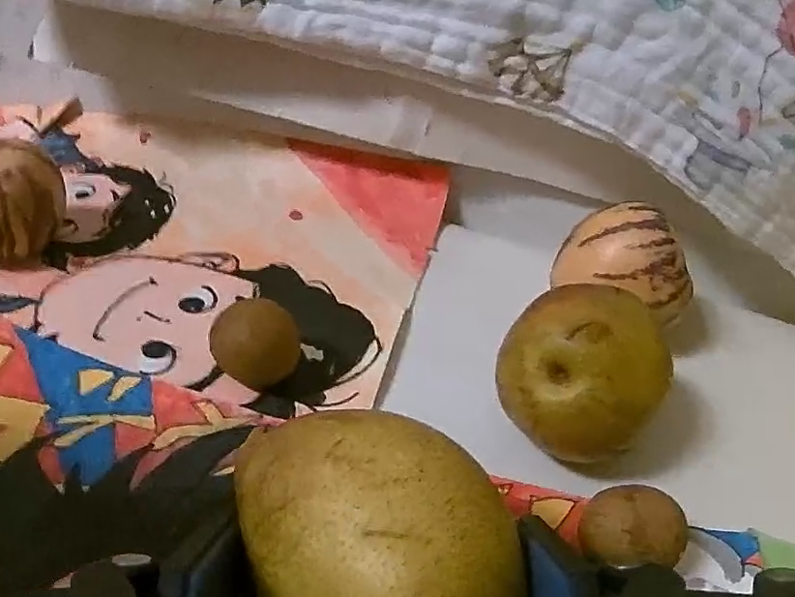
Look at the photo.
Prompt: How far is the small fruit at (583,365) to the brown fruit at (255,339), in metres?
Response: 0.095 m

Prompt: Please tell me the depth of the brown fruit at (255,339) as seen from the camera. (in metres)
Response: 0.214 m

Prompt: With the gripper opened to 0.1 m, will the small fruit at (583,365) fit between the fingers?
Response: yes

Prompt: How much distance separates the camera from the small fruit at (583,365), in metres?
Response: 0.187 m

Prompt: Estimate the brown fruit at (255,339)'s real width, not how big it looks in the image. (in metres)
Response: 0.028 m

